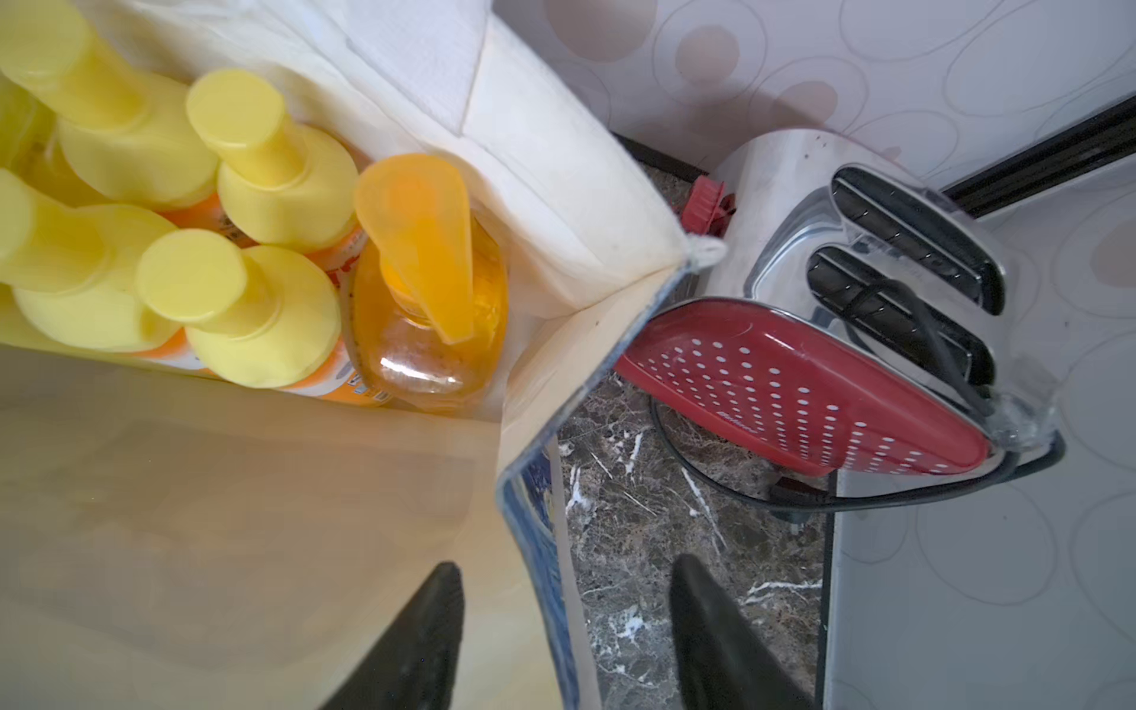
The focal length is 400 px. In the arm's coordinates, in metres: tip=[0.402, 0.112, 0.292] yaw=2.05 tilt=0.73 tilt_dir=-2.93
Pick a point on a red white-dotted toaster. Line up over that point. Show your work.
Red white-dotted toaster: pixel (799, 380)
Going straight down, the gripper lands at: (561, 570)
Offset right in the picture: about 0.177 m
Offset up in the picture: about 0.071 m
Picture right, in the arm's axes = (cos(yaw), sin(yaw)) = (cos(2.05), sin(2.05)) = (-0.461, 0.887)
Picture up, in the arm's axes = (-sin(yaw), cos(yaw)) = (-0.887, -0.461)
Move = offset right * picture right + offset up * picture up = 0.177 * (-0.461, 0.887) + 0.071 * (-0.887, -0.461) = (-0.145, 0.124) m
Target = tip + move = (0.402, 0.112) + (-0.145, 0.124) = (0.257, 0.236) m
Distance to move = sqrt((-0.145)^2 + 0.124^2) = 0.191 m
Lined up already (within 0.02 m)? 0.191 >= 0.02, so no
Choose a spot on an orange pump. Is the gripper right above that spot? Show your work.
Orange pump: pixel (430, 295)
Going straight down, the gripper lands at: (561, 570)
Offset right in the picture: about -0.038 m
Offset up in the picture: about 0.066 m
Picture right, in the arm's axes = (cos(yaw), sin(yaw)) = (cos(2.05), sin(2.05)) = (-0.461, 0.887)
Picture up, in the arm's axes = (-sin(yaw), cos(yaw)) = (-0.887, -0.461)
Move = offset right * picture right + offset up * picture up = -0.038 * (-0.461, 0.887) + 0.066 * (-0.887, -0.461) = (-0.041, -0.064) m
Target = tip + move = (0.402, 0.112) + (-0.041, -0.064) = (0.361, 0.048) m
Distance to move = sqrt((-0.041)^2 + (-0.064)^2) = 0.076 m
Lined up (within 0.02 m)? 0.076 >= 0.02, so no
